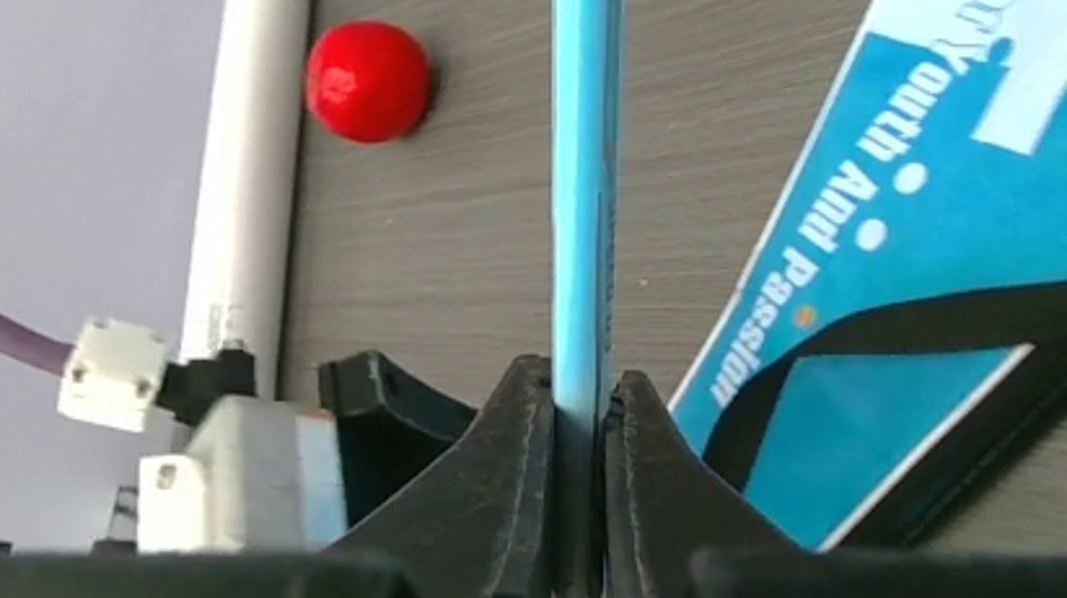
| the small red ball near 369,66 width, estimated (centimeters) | 7.5 |
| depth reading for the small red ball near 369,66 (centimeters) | 61.4 |
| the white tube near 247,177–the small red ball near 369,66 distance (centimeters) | 16.6 |
